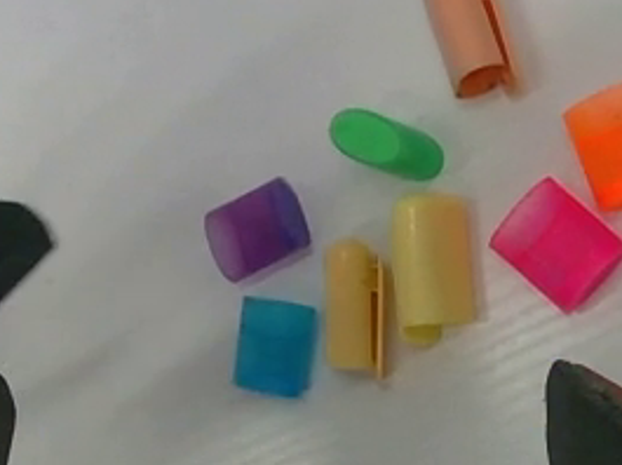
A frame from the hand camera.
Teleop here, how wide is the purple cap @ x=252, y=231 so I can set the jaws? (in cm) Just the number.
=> 3.4
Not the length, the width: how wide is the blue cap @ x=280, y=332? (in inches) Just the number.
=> 1.0
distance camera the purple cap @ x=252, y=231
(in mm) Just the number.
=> 308
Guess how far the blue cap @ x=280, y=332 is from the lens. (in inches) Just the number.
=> 12.0
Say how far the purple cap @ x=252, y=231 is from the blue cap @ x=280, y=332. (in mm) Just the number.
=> 35
